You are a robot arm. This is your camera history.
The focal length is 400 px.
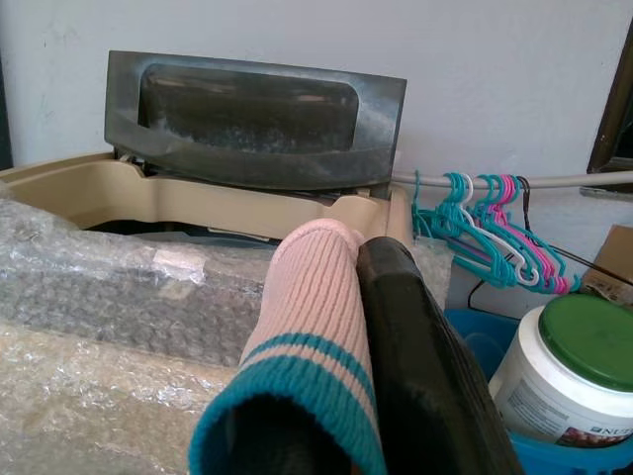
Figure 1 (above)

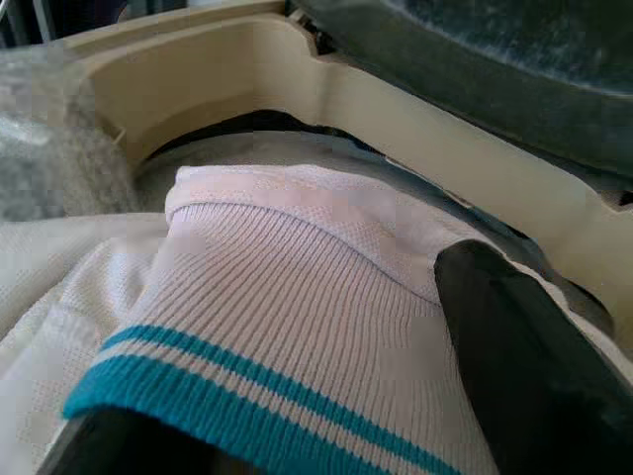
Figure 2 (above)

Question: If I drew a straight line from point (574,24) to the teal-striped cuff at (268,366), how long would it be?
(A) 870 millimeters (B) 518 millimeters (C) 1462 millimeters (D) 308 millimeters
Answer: (D)

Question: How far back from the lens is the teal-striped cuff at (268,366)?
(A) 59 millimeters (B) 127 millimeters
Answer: (A)

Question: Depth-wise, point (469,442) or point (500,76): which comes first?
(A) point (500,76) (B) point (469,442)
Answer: (B)

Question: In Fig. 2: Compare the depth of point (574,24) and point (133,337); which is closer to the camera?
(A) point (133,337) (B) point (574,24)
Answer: (A)

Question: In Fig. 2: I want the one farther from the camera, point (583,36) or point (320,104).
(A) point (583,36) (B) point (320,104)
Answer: (B)

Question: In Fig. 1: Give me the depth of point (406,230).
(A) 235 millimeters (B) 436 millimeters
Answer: (B)

